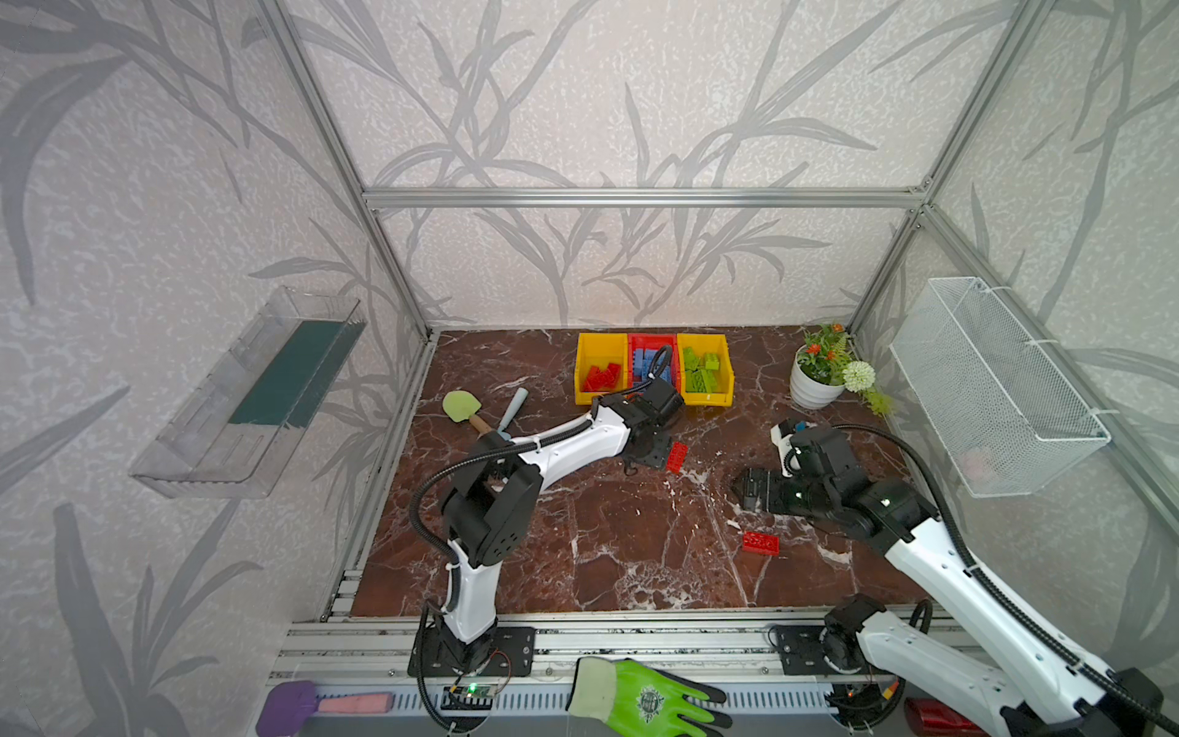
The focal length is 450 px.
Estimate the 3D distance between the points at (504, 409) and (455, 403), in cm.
12.7
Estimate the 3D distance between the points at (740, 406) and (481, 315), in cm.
72.4
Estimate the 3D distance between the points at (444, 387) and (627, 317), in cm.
50.8
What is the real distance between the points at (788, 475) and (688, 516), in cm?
28.1
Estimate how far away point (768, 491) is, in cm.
67.1
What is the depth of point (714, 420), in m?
1.047
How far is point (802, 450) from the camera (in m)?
0.598
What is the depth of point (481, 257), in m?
1.096
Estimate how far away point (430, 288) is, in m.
1.166
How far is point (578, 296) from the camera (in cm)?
119.6
